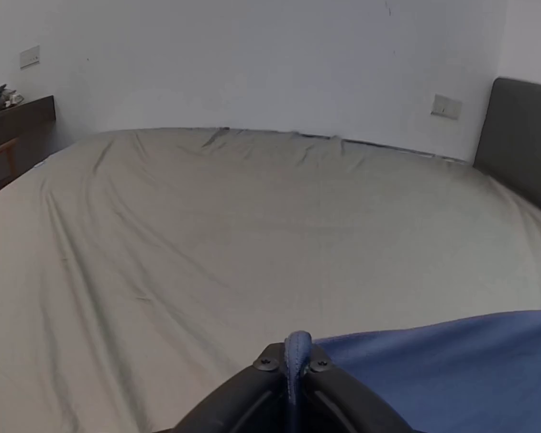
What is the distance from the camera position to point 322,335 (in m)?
0.31

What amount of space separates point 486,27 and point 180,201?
1.58 metres

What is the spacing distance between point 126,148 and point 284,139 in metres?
0.63

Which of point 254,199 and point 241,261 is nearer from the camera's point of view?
point 241,261

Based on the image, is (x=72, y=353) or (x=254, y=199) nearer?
(x=72, y=353)

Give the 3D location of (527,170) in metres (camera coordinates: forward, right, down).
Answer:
(0.793, 1.077, -0.213)

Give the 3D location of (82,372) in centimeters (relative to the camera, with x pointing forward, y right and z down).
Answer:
(23.2, -22.1, 17.4)

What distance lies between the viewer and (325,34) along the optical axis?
97.3cm

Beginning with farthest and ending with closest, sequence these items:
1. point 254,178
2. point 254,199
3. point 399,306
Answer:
point 254,178
point 254,199
point 399,306

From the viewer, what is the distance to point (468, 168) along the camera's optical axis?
1.07 metres

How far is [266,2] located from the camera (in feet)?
2.98

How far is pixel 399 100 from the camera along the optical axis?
1098mm

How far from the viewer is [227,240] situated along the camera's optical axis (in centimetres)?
47.7

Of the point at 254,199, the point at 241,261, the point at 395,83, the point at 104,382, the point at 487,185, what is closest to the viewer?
the point at 104,382

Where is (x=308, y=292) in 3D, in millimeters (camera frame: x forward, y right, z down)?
(377, 54, 109)

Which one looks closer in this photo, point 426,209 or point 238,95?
point 426,209

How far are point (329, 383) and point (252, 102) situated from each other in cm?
119.9

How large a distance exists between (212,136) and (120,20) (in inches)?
29.15

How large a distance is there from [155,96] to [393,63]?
1.08 metres

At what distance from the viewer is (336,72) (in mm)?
1056

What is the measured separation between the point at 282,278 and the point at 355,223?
0.754 ft

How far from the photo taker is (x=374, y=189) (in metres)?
0.72

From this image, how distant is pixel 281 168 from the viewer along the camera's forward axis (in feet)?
2.63
